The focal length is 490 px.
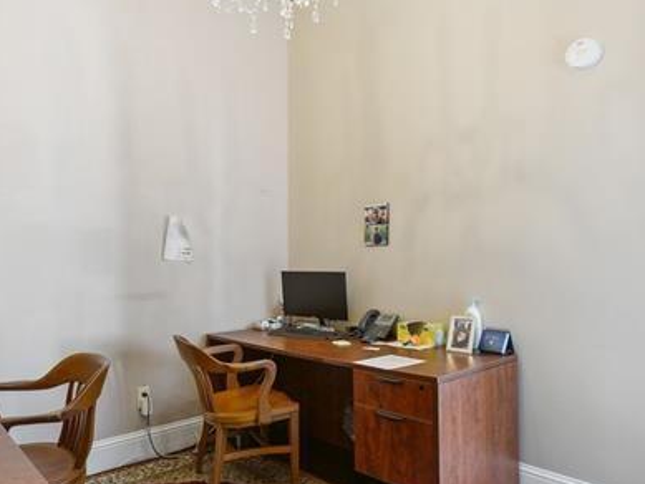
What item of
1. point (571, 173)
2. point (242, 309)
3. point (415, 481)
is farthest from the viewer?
point (242, 309)

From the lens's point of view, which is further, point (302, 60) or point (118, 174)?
point (302, 60)

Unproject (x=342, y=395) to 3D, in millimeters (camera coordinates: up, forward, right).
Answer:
(-961, 3073, 110)

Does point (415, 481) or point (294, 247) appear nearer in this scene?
point (415, 481)

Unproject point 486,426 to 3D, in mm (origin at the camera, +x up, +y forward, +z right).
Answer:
(-819, 2249, 709)

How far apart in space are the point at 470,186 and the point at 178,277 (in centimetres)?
177

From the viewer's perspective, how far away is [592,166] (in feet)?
7.72

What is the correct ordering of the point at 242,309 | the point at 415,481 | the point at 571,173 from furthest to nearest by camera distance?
1. the point at 242,309
2. the point at 571,173
3. the point at 415,481

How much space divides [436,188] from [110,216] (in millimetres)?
1854

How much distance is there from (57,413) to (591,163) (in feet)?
7.94

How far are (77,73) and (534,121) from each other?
2.38m

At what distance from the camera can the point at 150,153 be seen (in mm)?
2882

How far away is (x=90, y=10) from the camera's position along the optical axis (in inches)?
105

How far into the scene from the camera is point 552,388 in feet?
7.98

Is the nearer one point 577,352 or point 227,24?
point 577,352

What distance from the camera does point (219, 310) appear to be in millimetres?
3201

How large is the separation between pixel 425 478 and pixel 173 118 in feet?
7.87

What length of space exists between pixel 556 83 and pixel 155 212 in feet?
7.22

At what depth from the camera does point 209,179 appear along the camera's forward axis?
318cm

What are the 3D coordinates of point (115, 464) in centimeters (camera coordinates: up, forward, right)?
(-127, 262, -118)

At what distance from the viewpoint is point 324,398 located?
3.16 m

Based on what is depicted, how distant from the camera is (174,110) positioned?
9.89 feet

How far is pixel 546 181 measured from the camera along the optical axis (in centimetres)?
248
